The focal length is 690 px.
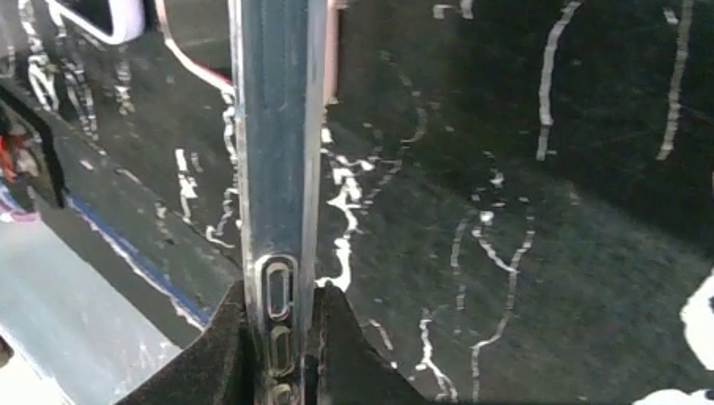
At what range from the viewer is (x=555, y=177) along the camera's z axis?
0.560 ft

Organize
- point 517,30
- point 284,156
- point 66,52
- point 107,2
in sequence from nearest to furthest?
point 284,156 → point 517,30 → point 107,2 → point 66,52

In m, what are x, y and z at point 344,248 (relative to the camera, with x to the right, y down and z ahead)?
(-0.005, 0.017, 0.248)

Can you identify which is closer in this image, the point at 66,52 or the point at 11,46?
the point at 66,52

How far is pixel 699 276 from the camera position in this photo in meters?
0.157

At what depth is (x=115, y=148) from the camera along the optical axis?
35.0 cm

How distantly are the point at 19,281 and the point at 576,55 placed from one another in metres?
0.670

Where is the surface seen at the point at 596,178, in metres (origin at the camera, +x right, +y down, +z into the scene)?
(0.056, -0.005, 0.163)

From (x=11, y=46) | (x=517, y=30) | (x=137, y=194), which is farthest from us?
(x=11, y=46)

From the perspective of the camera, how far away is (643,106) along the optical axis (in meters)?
0.147

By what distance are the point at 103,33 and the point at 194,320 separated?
0.171m

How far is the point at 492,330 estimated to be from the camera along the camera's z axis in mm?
213

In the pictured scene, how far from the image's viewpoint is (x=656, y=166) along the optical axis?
0.151 metres

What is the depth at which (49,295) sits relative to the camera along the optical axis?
61.3cm

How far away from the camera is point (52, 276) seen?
572mm

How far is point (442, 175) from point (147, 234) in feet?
0.753

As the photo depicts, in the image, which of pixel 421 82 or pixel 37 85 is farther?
pixel 37 85

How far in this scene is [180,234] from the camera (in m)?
0.346

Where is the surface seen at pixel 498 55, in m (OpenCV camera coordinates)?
(0.034, -0.035, 0.166)

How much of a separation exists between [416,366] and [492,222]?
8.2 cm

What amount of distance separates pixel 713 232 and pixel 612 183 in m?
0.023

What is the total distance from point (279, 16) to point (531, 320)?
144 millimetres

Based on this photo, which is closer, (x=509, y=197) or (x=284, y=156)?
(x=284, y=156)
